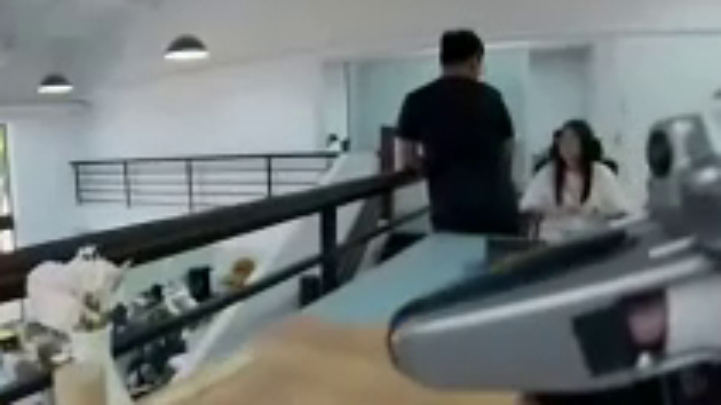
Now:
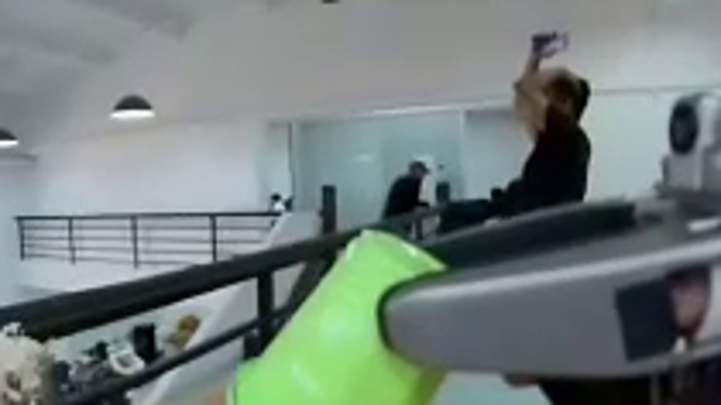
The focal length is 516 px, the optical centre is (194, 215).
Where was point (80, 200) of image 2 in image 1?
[136, 144]
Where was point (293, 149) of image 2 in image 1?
[351, 89]
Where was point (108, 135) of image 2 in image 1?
[162, 77]
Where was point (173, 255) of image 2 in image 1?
[229, 197]
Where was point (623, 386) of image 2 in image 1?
moved
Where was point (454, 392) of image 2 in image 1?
hidden
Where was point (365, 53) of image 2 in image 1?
out of view
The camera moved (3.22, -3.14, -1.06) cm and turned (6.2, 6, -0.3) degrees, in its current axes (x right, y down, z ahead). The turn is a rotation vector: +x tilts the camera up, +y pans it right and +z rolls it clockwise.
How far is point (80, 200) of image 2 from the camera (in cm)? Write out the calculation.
Match in image 1: (136, 144)
Lens distortion: small
Corrected for the turn = (136, 144) rotated by (-6.2, -6, 0.3) degrees = (81, 199)
Disparity in x = 81 - 80 = 1 px, too small to triangulate
Estimated depth: about 711.7 cm
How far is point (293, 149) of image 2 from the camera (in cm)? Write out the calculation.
Match in image 1: (351, 89)
Lens distortion: small
Corrected for the turn = (351, 89) rotated by (-6.2, -6, 0.3) degrees = (292, 150)
Disparity in x = 292 - 293 = -1 px, too small to triangulate
Estimated depth: about 635.1 cm
